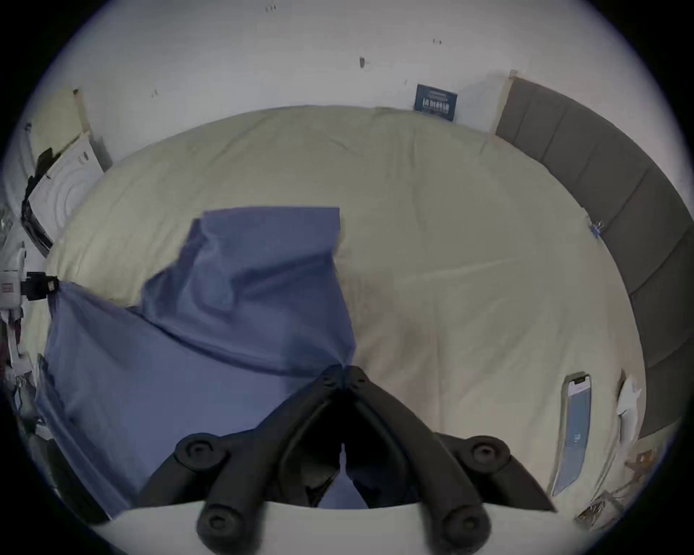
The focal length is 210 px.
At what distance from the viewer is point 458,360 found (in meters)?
0.144

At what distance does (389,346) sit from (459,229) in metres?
0.161

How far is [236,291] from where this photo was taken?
0.496 feet

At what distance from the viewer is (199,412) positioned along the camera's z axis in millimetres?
108

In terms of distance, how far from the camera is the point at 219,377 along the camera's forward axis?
0.123 m

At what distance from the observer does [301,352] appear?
0.133m

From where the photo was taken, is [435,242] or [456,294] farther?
[435,242]

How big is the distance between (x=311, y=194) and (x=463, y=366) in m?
0.243

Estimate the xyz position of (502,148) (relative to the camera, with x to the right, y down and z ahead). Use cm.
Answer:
(46.1, -38.4, 41.3)

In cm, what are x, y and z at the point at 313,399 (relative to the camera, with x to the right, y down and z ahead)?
(-1.4, 5.0, 7.5)

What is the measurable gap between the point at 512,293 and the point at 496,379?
95mm

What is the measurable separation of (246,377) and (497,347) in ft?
0.688

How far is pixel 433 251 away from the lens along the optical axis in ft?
0.644

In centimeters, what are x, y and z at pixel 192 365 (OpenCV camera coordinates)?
(-12.4, 7.0, 12.4)

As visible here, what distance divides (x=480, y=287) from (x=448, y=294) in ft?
0.136

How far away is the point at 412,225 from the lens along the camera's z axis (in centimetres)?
21.3

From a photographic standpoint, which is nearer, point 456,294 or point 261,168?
point 456,294

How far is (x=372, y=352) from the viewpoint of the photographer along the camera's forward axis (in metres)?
0.148

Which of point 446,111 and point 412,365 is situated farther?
point 446,111

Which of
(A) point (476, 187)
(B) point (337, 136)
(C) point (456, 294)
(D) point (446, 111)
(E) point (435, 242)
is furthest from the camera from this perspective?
(D) point (446, 111)

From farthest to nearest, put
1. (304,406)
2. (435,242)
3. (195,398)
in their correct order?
(435,242)
(195,398)
(304,406)

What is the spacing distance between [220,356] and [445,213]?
0.276 m

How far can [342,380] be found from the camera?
0.295 ft
